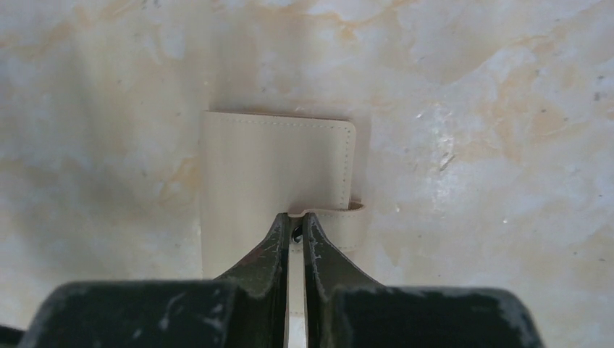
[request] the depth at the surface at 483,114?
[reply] 14.6 centimetres
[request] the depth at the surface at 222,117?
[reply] 15.8 centimetres
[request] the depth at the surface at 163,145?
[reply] 17.0 centimetres
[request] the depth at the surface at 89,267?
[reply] 19.5 centimetres
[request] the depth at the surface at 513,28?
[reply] 13.7 centimetres
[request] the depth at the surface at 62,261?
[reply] 19.7 centimetres
